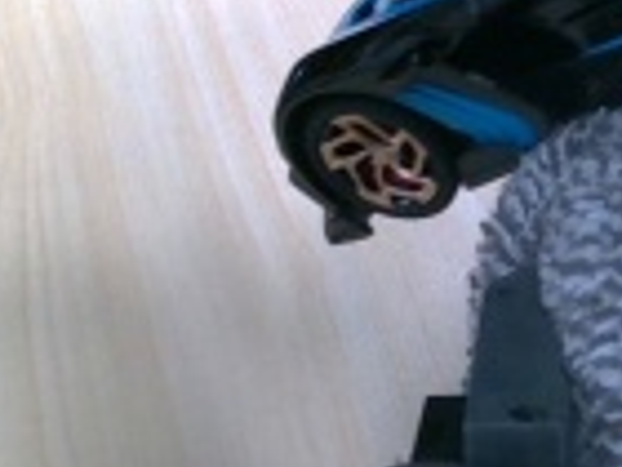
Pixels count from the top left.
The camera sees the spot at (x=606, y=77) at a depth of 8.7 cm.
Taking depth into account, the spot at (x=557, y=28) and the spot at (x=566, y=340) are 3.9 cm apart.
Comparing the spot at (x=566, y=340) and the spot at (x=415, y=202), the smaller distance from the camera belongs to the spot at (x=566, y=340).
